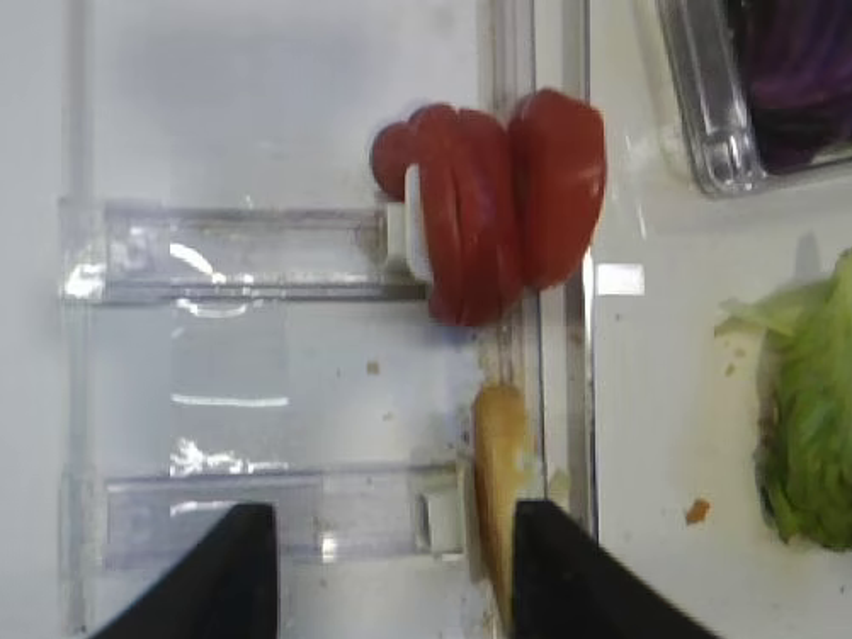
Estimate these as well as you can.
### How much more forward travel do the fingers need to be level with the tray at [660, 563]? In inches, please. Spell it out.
Seven inches.

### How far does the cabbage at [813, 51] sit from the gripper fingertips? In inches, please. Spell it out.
Twelve inches.

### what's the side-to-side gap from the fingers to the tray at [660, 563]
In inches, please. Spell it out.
Four inches to the right.

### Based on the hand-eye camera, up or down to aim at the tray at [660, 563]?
Down.

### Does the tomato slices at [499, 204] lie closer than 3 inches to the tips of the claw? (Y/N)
N.

